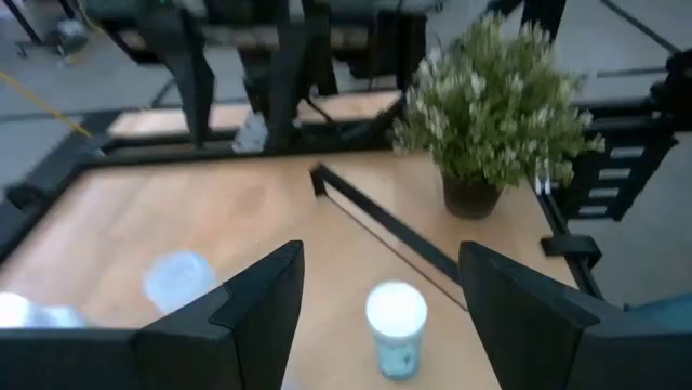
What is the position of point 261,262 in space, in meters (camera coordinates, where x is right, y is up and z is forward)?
(-0.022, -0.016, 0.089)

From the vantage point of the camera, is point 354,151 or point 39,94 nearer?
point 354,151

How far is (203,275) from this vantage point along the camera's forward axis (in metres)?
0.187

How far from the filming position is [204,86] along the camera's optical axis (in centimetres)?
23.7

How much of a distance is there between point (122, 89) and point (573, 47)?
3.531 meters

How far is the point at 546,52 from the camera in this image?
30.5 cm

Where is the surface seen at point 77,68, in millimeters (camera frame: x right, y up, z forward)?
(-2635, 1254, 3358)

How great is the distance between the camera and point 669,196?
4.851 feet

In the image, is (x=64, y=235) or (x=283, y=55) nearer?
(x=283, y=55)

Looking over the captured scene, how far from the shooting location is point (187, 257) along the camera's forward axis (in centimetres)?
19.1

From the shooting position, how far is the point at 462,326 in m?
0.207

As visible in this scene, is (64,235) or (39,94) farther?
(39,94)

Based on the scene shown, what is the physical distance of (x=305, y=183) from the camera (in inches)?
20.85

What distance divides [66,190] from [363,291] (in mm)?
597

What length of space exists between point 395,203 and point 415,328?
13.44 inches

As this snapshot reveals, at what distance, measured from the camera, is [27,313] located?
14.8 centimetres

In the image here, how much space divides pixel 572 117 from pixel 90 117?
3180 mm

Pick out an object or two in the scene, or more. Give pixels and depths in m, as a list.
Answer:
- small blue bottle (395, 327): 0.147 m
